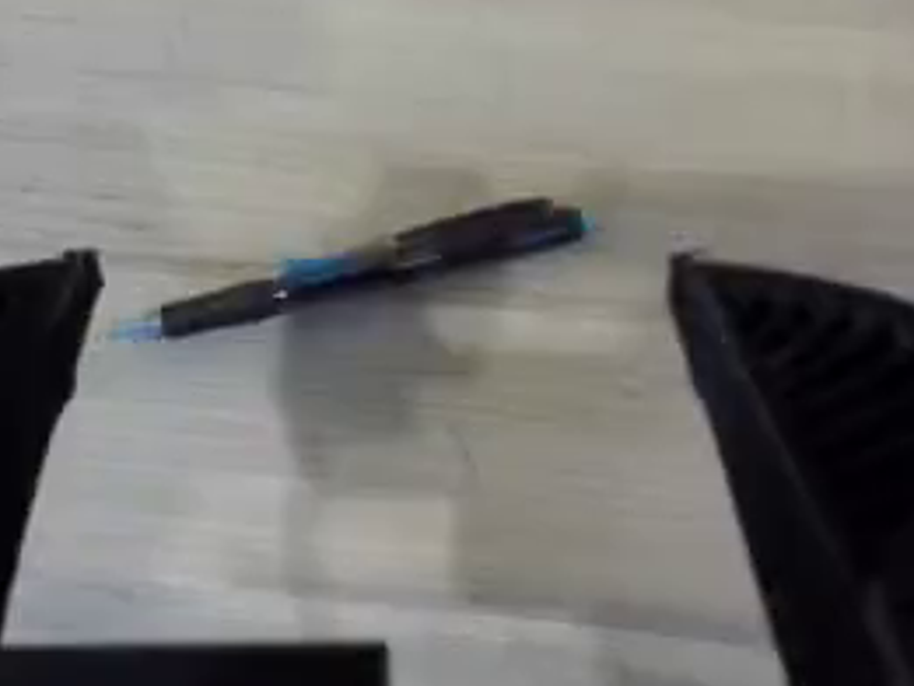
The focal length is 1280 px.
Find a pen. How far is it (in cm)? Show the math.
Location: (509, 229)
Opposite edges: (115, 327), (578, 213)
Size in the image = √((578 − 115)² + (327 − 213)²) = 477 px
Real size ≈ 14.4 cm
Depth = focal length × real size / size in the image = 1280 × 14.4 / 477 = 38.6 cm
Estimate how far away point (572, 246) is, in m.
0.380
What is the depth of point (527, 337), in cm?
38.0
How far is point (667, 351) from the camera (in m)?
0.376
